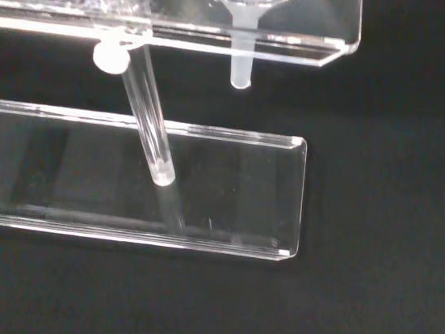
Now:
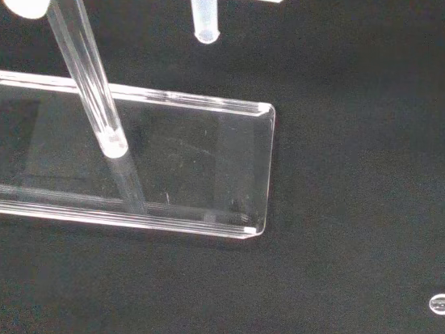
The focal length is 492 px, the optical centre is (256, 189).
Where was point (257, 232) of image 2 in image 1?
[290, 254]
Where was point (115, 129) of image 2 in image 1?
[165, 161]
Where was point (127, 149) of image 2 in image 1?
[174, 178]
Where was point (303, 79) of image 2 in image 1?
[332, 115]
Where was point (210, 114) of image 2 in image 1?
[247, 147]
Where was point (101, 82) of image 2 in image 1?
[158, 121]
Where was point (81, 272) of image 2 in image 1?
[133, 287]
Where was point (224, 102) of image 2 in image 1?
[260, 136]
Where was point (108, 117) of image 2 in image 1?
[161, 151]
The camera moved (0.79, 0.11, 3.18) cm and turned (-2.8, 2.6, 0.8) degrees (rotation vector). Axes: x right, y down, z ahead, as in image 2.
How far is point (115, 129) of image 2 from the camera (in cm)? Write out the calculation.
In image 1: (165, 161)
Lens distortion: small
Corrected for the turn = (165, 161) rotated by (2.8, -2.6, -0.8) degrees = (141, 138)
Disparity in x = 141 − 115 = 26 px
Pixels from centre = 141 − 256 = -115 px
Depth = (focal length × move right − pixels from centre × move ahead) / disparity = (492 × 0.79 − (-115) × 3.18) / 26 = (388.68 − (-365.7)) / 26 = 754.38 / 26 = 29.0 cm
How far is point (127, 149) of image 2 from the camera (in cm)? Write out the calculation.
In image 1: (174, 178)
Lens distortion: small
Corrected for the turn = (174, 178) rotated by (2.8, -2.6, -0.8) degrees = (150, 155)
Disparity in x = 150 − 127 = 23 px
Pixels from centre = 150 − 256 = -106 px
Depth = (focal length × move right − pixels from centre × move ahead) / disparity = (492 × 0.79 − (-106) × 3.18) / 23 = (388.68 − (-337.08)) / 23 = 725.76 / 23 = 31.6 cm
